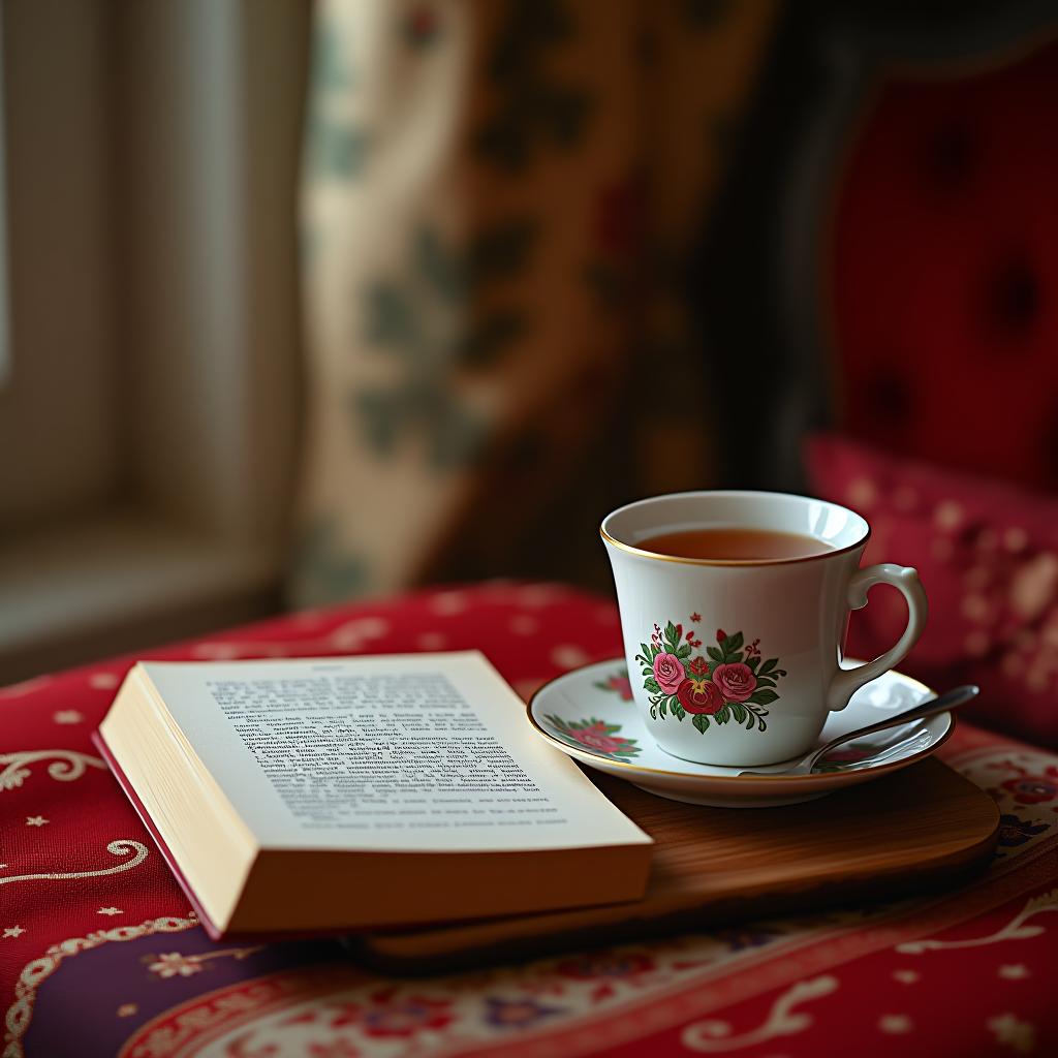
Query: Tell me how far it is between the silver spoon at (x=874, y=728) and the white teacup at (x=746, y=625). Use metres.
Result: 0.061 m.
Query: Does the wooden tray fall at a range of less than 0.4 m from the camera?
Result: No.
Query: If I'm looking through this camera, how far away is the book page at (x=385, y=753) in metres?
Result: 0.676 m.
